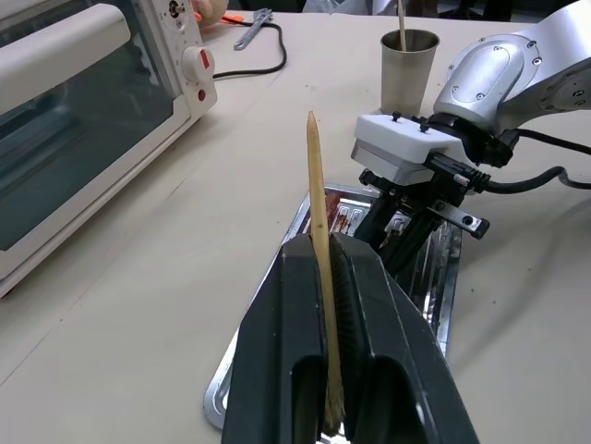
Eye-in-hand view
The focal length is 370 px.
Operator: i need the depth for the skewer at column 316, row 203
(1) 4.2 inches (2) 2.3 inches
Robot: 1
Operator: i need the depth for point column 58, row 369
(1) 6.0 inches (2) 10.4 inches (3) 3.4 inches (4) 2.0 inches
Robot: 2
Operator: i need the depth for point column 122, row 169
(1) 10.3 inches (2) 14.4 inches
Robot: 2
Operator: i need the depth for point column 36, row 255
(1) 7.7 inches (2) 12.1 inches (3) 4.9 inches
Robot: 2
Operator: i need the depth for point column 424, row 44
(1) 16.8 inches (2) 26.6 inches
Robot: 1
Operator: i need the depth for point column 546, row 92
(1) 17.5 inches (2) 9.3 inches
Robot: 2
